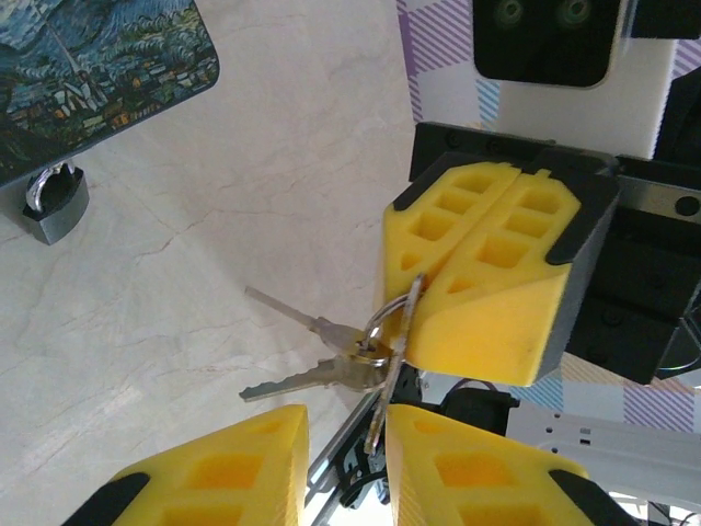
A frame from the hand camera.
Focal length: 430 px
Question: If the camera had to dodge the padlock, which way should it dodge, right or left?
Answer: right

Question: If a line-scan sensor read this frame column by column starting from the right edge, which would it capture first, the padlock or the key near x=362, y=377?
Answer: the key

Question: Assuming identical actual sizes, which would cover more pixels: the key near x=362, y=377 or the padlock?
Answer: the key

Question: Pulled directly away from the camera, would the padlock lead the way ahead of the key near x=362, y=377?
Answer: yes

